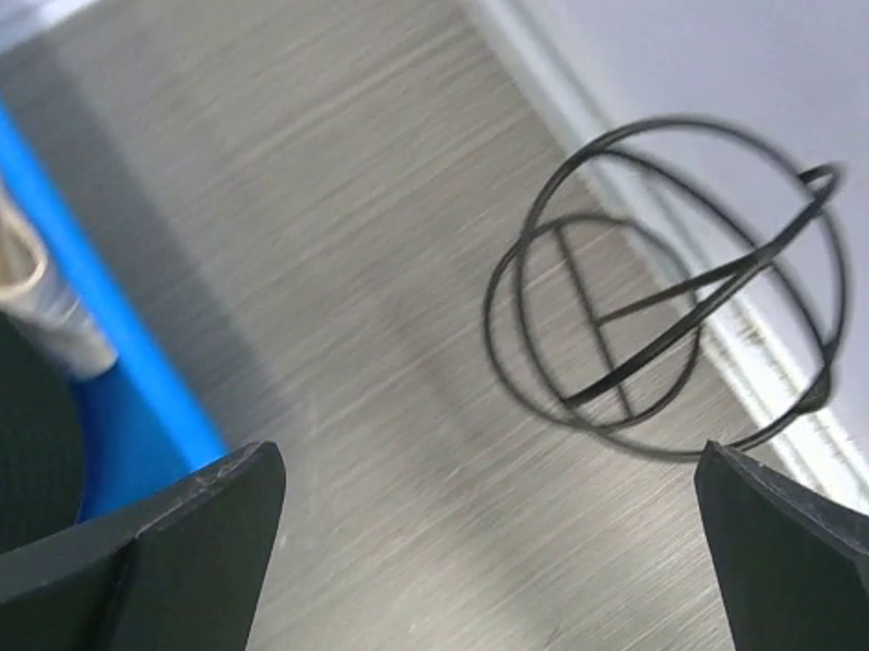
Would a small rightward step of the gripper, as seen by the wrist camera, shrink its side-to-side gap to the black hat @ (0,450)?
no

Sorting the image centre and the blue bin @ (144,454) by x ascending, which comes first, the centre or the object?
the object

